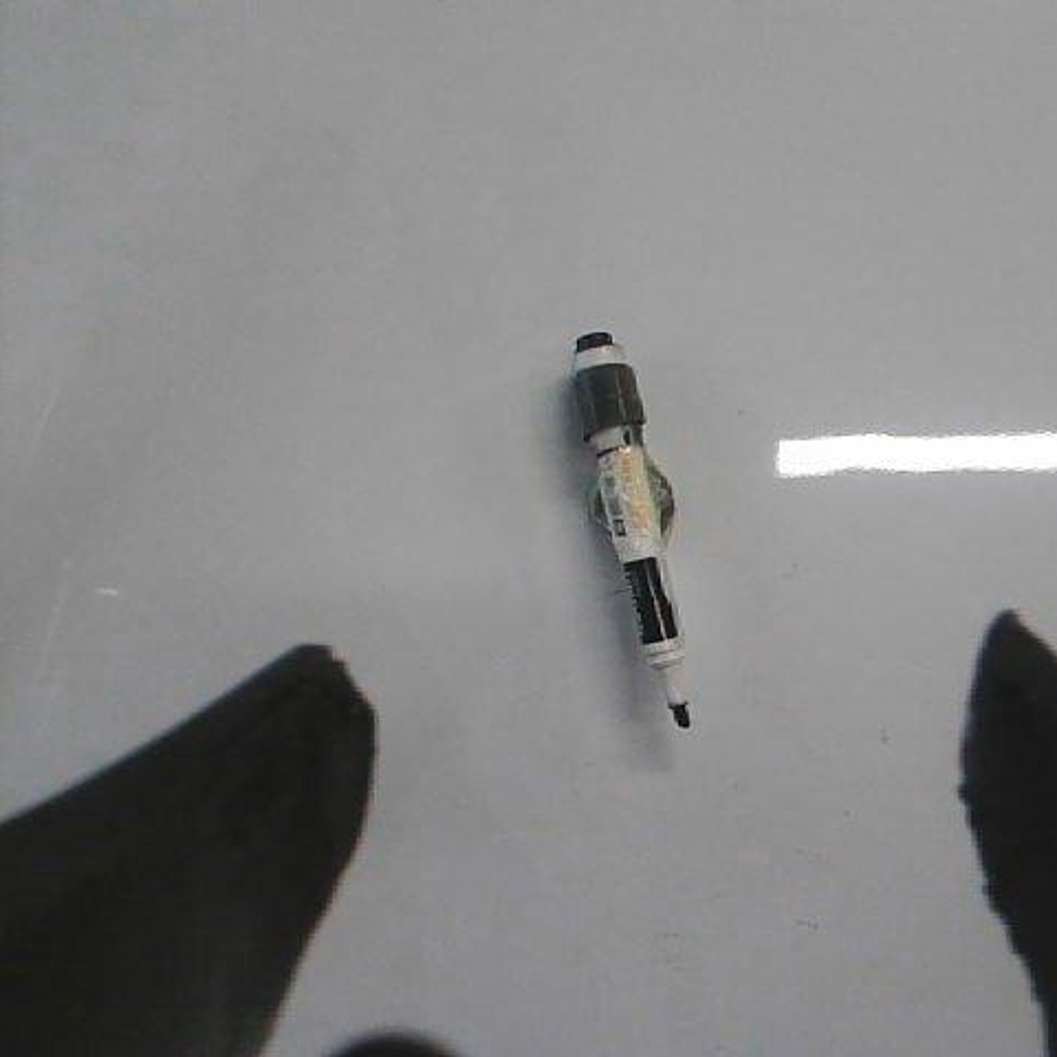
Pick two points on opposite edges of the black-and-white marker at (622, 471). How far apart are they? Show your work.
Real span ≈ 11.8 cm
Endpoints: (581, 338), (682, 664)
Span in pixels = √((682 − 581)² + (664 − 338)²) = 341 px
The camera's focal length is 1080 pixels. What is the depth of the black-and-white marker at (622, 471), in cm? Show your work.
Distance from the camera = focal length × real span / span in pixels = 1080 × 11.8 / 341 = 37.4 cm
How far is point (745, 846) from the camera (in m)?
0.390
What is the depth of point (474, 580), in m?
0.400
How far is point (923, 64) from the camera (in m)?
0.399
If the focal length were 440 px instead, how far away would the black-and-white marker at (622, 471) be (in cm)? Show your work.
Distance from the camera = focal length × real span / span in pixels = 440 × 11.8 / 341 = 15.2 cm
